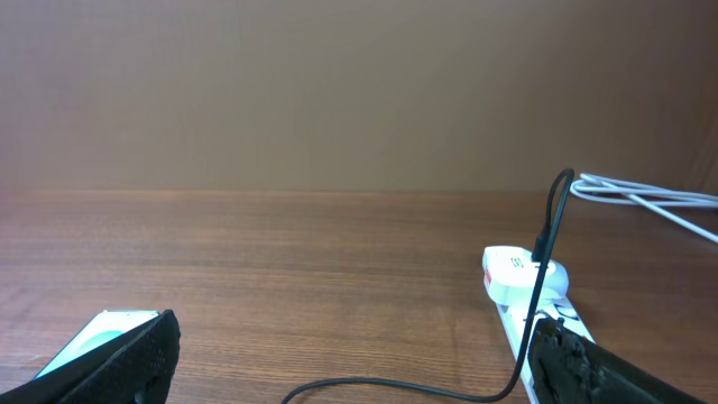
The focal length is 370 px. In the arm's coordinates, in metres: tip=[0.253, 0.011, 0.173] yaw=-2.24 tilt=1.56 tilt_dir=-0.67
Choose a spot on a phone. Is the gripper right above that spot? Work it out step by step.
Phone: at (113, 321)
Where the gripper would land: below the picture
Error right in the picture ≈ -0.241 m
Error up in the picture ≈ 0.196 m
Picture right, in the arm's axes = (cos(yaw), sin(yaw)) = (cos(-2.24), sin(-2.24)) = (-0.620, -0.784)
Picture up, in the arm's axes = (-sin(yaw), cos(yaw)) = (0.784, -0.620)
Move = error right * picture right + error up * picture up = -0.241 * (-0.620, -0.784) + 0.196 * (0.784, -0.620) = (0.303, 0.067) m
New position = tip + move = (0.253, 0.011) + (0.303, 0.067) = (0.556, 0.078) m
Length of the move = sqrt(0.303^2 + 0.067^2) = 0.310 m
Lined up (within 0.02 m)? 0.310 >= 0.02, so no
